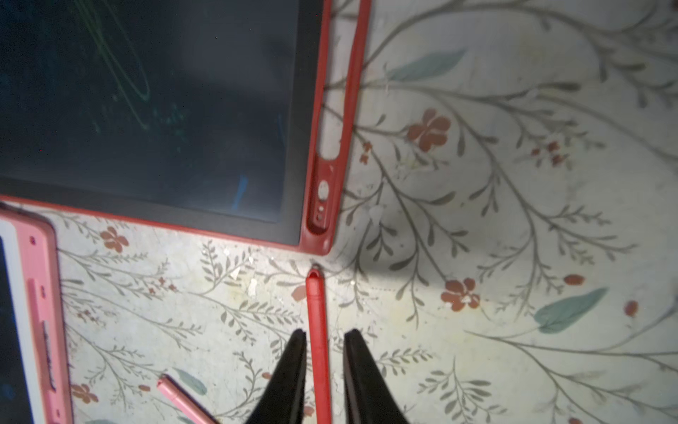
the red stylus at (317, 330) ahead of fingertips along the approach axis (inches): 1
